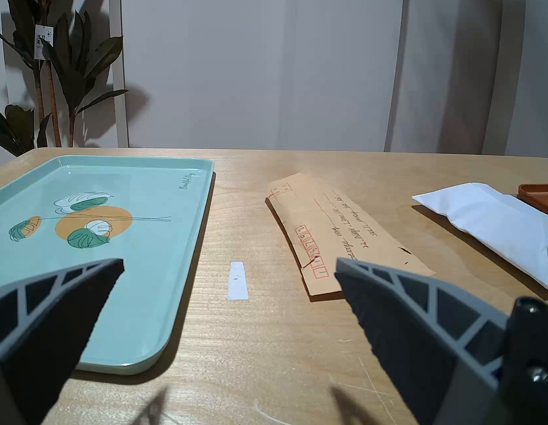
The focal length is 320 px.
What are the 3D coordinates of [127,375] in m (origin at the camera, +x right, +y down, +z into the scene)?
(-0.077, 0.089, 0.164)

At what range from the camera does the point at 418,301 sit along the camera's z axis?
0.275 ft

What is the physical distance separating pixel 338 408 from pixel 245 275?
4.60 inches

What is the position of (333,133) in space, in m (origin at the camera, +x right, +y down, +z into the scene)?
(0.298, -0.377, 1.552)

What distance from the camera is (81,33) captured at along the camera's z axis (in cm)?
104.8

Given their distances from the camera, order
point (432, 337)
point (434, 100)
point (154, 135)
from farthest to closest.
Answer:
point (434, 100)
point (154, 135)
point (432, 337)

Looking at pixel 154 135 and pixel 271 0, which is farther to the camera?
pixel 154 135

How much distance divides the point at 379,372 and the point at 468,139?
213.0 cm

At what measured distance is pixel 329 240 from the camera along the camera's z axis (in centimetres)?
26.7

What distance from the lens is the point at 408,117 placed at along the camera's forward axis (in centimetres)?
178.1

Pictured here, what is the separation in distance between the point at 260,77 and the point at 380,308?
159.2cm

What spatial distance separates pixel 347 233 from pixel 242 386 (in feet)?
0.504

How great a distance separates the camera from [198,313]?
8.39 inches

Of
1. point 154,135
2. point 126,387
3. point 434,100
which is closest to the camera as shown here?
point 126,387

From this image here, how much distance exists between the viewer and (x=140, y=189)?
0.370 metres

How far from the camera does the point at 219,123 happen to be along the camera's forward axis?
158.5 centimetres

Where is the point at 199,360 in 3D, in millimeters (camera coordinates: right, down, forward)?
(-41, 84, 180)

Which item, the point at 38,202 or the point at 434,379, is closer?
the point at 434,379

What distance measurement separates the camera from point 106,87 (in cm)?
124.3

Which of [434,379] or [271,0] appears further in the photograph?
[271,0]

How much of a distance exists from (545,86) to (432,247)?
2103 millimetres

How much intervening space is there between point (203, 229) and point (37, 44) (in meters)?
1.166

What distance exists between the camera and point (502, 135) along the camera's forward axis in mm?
1771
